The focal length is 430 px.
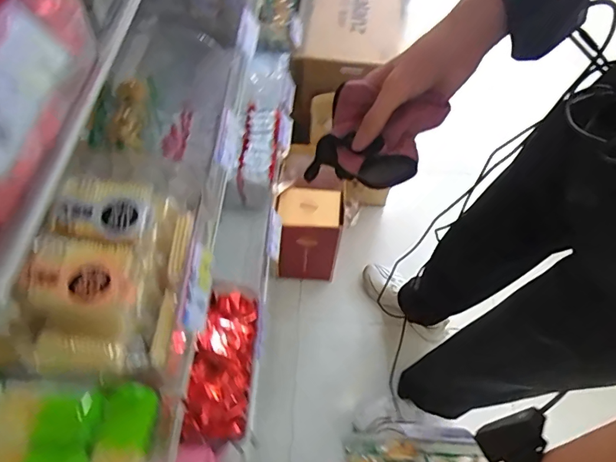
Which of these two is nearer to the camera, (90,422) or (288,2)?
(90,422)

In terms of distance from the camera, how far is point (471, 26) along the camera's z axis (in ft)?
1.23

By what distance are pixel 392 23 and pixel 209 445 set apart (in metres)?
1.36

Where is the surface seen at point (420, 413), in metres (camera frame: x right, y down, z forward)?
(0.277, 0.450, 1.050)

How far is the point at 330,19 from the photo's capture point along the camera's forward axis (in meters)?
1.31

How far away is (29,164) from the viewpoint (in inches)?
10.77

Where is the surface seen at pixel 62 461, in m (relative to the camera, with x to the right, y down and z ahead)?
(-0.216, 0.203, 0.374)

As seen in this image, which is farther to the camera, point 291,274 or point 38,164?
point 291,274

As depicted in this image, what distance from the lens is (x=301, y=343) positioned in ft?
4.15

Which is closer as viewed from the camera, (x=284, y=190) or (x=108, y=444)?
(x=108, y=444)

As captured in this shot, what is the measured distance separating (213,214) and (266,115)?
1.337ft

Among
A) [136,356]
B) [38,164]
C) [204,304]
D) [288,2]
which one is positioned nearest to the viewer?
[38,164]

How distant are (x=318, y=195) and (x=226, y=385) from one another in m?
0.59

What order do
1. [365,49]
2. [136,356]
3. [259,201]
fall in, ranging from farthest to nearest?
1. [365,49]
2. [259,201]
3. [136,356]

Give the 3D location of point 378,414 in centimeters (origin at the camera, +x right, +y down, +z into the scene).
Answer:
(17.5, 45.7, 105.9)

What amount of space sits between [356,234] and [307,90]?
46.8cm

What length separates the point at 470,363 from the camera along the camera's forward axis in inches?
26.56

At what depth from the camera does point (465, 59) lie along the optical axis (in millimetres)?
385

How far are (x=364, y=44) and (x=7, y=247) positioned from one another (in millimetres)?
1321

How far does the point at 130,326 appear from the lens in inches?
17.72

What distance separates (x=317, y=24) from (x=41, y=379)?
3.889 ft

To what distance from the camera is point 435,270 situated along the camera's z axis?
3.296ft

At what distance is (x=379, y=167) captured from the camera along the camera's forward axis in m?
0.41
